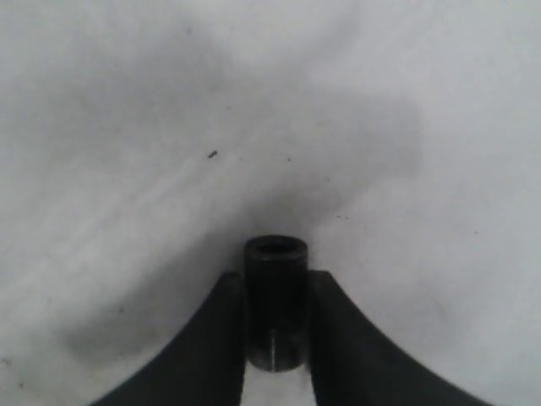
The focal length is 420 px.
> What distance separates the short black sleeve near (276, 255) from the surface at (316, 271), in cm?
Around 1.5 cm.
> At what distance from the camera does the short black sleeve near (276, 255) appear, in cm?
It's 10.6 cm away.
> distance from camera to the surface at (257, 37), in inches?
Somewhere near 4.4 in.
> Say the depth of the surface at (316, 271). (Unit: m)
Close to 0.114 m.
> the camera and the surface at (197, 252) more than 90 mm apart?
Yes
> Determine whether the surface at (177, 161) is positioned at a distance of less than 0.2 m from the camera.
Yes
